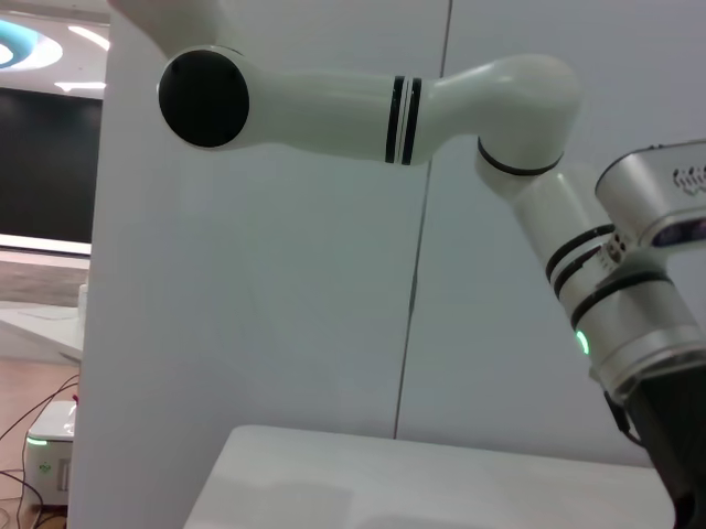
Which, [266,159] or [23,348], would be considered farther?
[23,348]

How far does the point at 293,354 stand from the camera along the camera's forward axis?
792 millimetres

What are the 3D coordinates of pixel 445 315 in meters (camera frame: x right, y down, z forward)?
(0.102, 0.059, 0.801)

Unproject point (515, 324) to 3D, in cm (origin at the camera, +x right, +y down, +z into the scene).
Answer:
(18.8, 7.1, 81.0)

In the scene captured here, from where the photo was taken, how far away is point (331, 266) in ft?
2.563

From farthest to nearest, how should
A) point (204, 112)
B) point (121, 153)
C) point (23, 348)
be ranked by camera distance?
point (23, 348), point (121, 153), point (204, 112)

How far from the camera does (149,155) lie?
2.488ft

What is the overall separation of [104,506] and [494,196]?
59.7 centimetres

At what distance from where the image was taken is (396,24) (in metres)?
0.763

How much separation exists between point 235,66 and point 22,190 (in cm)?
382.6

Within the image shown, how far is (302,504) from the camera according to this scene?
1.902 feet

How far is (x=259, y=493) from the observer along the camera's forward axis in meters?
0.598

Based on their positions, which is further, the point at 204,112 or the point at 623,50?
the point at 623,50

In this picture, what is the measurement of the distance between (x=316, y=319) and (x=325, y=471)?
0.191 m

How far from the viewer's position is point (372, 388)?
2.629 ft

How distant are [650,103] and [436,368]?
40.4cm

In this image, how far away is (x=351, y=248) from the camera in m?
0.779

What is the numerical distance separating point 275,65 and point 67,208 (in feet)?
11.238

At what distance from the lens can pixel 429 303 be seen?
798 mm

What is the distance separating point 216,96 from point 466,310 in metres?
0.468

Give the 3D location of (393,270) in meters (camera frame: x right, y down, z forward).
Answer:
(0.039, 0.005, 0.788)

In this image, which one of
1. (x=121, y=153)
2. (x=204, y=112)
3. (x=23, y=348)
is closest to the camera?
(x=204, y=112)
